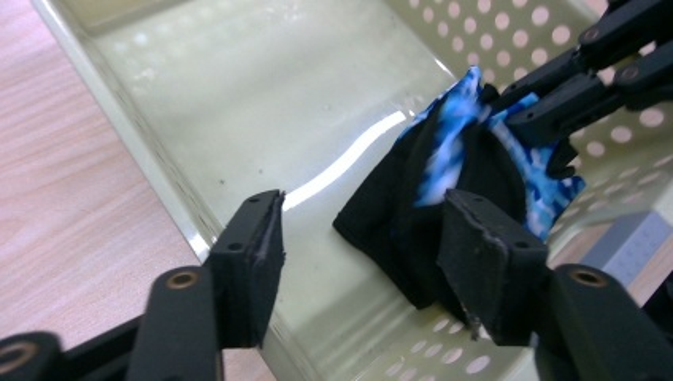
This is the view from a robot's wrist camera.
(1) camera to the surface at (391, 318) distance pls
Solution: 7.0 in
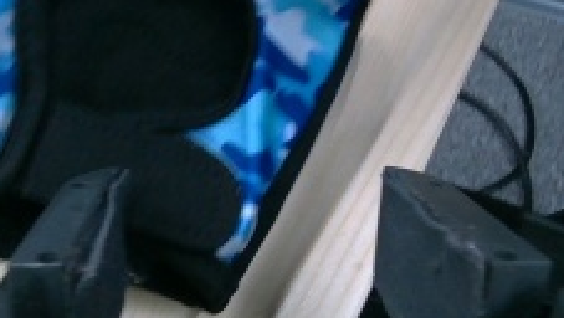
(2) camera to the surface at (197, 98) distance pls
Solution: 4.7 in
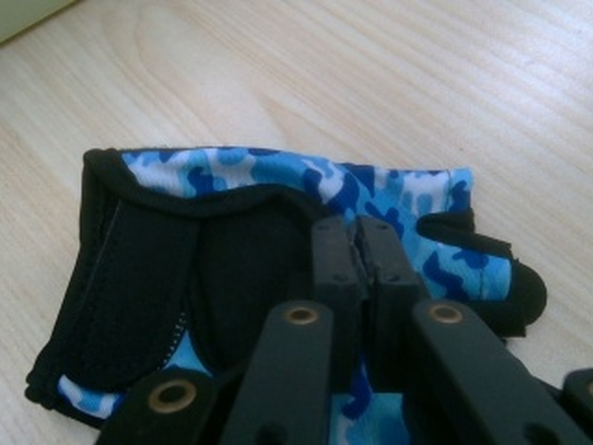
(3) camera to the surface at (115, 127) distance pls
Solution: 5.6 in
